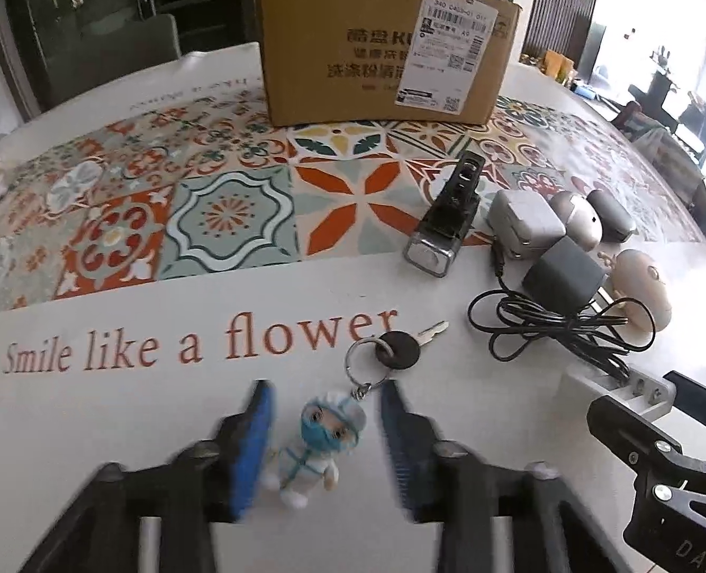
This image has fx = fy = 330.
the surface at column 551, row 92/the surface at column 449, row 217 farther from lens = The surface at column 551, row 92
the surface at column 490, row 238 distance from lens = 213 millimeters
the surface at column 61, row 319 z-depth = 152 millimeters
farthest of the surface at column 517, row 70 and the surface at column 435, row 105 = The surface at column 517, row 70
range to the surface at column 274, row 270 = 184 millimeters
